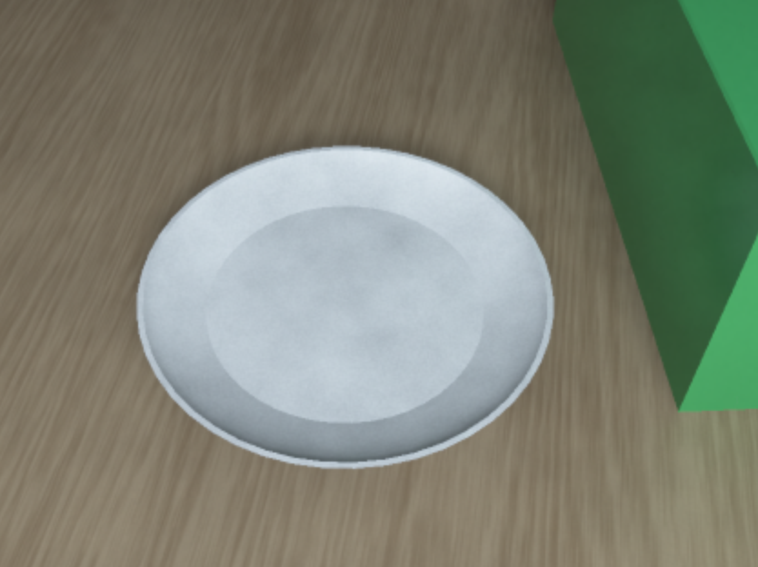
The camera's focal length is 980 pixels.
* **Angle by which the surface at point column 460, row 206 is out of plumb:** 63 deg
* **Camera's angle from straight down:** 40 deg
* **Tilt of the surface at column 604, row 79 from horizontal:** 90 deg
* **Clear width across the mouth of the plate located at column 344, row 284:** 5.1 in
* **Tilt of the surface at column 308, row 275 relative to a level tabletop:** 0 deg
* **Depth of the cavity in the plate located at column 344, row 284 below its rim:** 0.4 in
